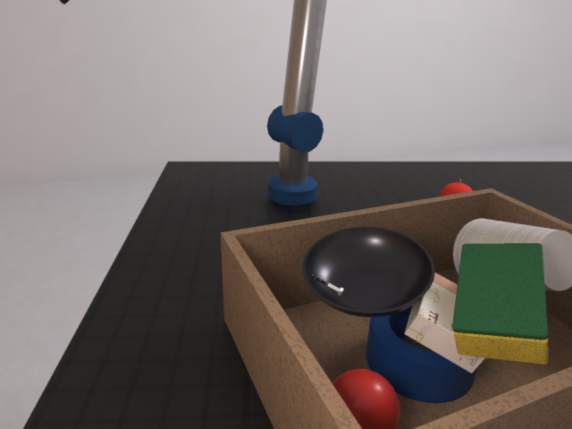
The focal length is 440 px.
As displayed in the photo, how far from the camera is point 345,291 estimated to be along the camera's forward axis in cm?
46.4

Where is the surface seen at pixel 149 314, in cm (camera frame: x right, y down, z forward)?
(-16.9, 12.4, 54.5)

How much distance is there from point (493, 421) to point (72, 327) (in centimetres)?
192.2

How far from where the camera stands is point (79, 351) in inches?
19.05

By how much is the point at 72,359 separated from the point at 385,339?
13.08 inches

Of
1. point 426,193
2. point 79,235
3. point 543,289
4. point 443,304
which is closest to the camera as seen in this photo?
point 543,289

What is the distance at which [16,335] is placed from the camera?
1.806 m

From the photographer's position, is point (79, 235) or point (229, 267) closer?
point (229, 267)

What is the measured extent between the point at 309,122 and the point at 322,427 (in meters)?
0.594

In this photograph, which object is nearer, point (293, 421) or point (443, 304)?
point (293, 421)

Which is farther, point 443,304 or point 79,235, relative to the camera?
point 79,235

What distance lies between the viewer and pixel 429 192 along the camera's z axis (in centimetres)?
93.5

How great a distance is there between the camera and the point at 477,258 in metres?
0.422

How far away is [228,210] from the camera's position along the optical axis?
828 millimetres

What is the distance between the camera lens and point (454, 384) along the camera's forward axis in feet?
1.381

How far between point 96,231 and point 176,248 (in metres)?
2.184

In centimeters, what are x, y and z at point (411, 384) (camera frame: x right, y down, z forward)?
(12.1, 16.5, 42.5)

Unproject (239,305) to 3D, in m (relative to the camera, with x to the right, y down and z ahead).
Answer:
(-0.049, 0.094, 0.458)

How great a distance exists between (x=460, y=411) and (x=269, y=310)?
0.158 m

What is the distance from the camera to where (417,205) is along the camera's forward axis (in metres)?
0.573

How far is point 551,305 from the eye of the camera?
55.6 cm

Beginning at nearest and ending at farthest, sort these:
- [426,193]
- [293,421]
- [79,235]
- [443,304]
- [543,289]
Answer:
[293,421]
[543,289]
[443,304]
[426,193]
[79,235]

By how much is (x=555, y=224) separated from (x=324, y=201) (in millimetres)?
426
